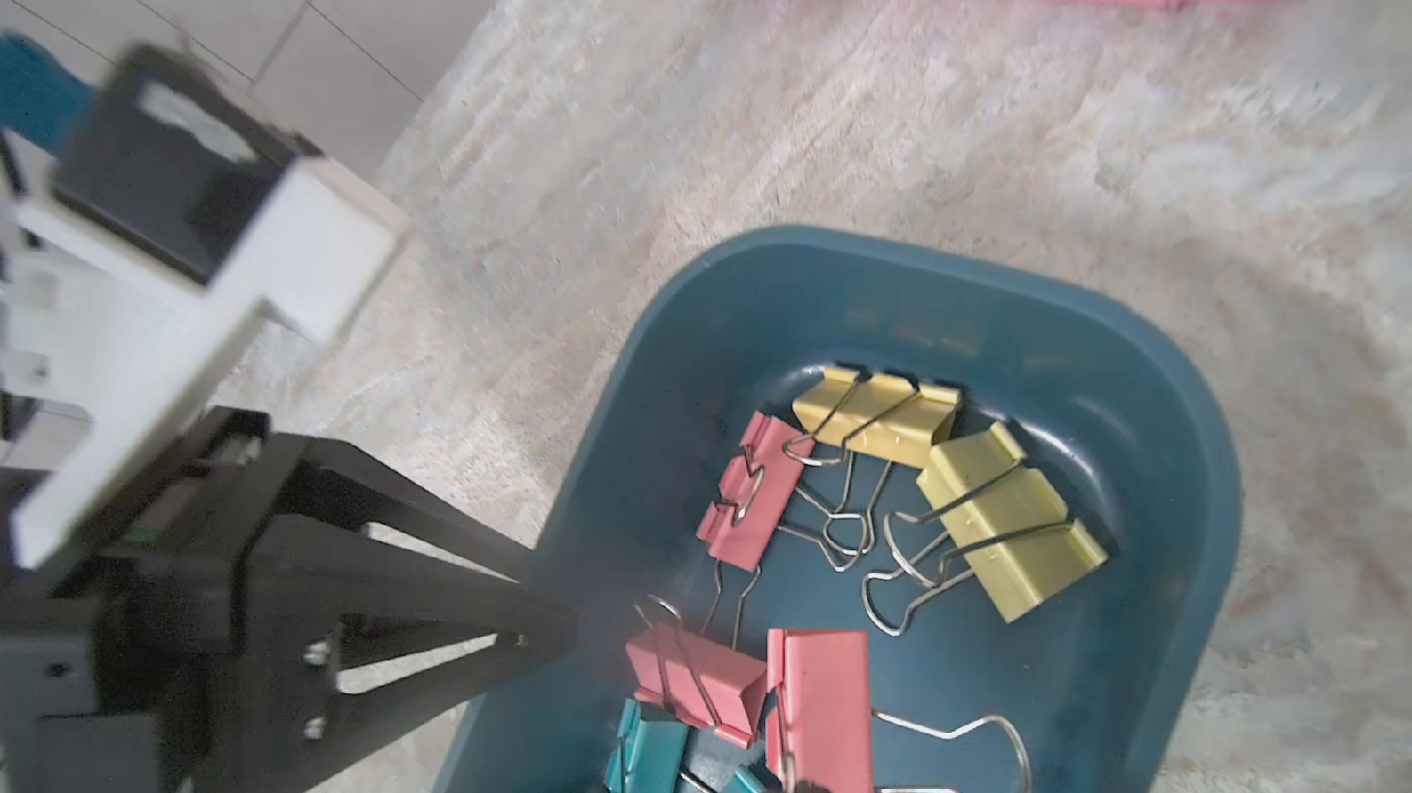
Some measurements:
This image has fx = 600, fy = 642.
The true length of the yellow clip @ (877, 415), not its pixel size, is two inches.
The yellow clip @ (877, 415) lies at a distance from the pink clip @ (758, 482) of about two inches.
Along its longest axis, the pink clip @ (758, 482) measures two inches.
The true width of the yellow clip @ (877, 415) is one inch.
To grasp the pink clip @ (758, 482), the gripper must open about one inch.
